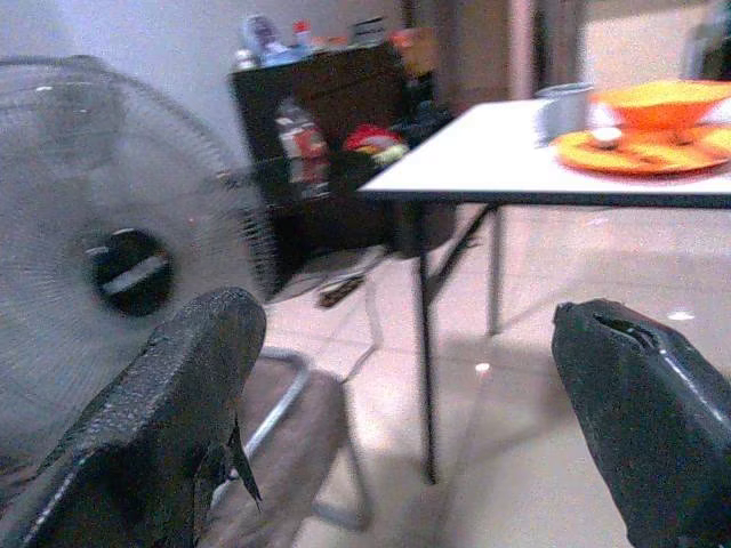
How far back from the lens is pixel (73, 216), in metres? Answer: 0.442
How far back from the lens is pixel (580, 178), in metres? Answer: 0.578
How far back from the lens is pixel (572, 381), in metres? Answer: 0.091
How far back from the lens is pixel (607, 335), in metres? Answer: 0.081
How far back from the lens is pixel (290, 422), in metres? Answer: 0.682
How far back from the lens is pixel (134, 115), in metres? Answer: 0.495
